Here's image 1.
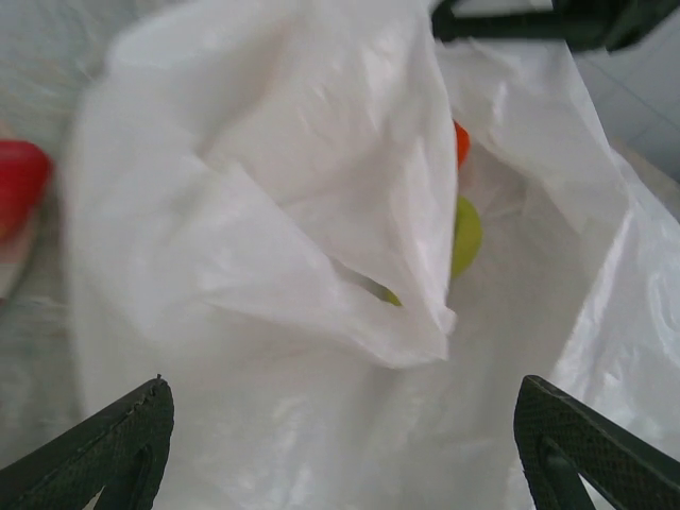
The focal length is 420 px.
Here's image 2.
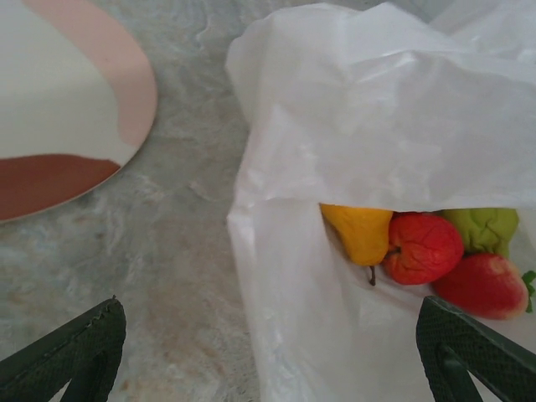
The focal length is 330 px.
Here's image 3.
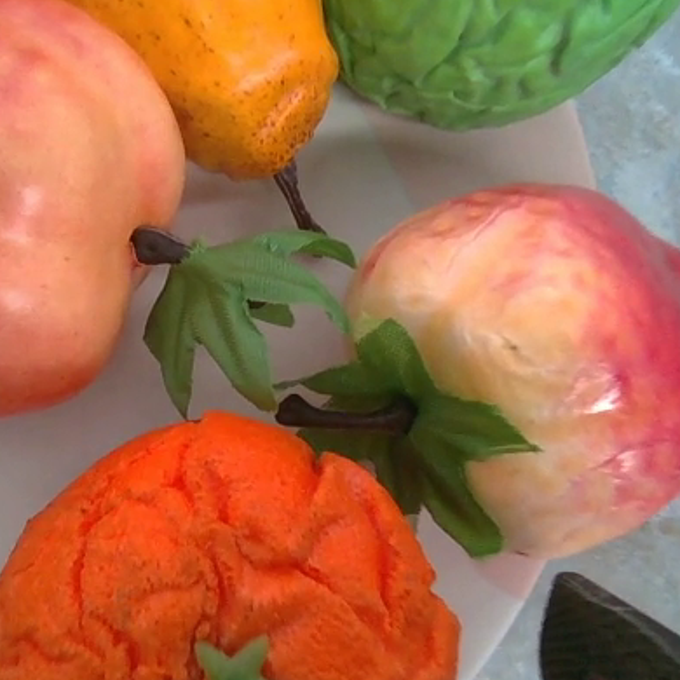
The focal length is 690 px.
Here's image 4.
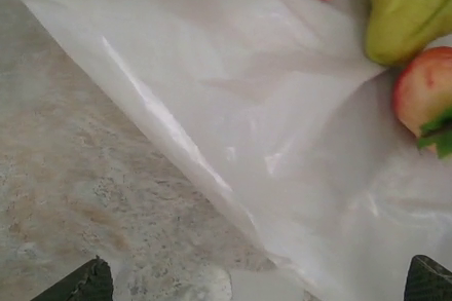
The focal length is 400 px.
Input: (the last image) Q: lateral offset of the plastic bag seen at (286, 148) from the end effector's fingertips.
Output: 0.014 m right.
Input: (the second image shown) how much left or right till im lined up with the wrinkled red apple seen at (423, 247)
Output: 0.121 m right.
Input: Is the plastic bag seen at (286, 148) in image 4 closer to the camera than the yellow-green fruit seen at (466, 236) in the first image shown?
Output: Yes.
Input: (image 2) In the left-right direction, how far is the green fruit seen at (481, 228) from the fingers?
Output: 0.194 m right.
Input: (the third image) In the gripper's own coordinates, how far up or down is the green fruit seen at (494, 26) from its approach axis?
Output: 0.073 m up.
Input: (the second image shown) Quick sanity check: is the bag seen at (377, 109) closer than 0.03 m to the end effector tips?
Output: No.
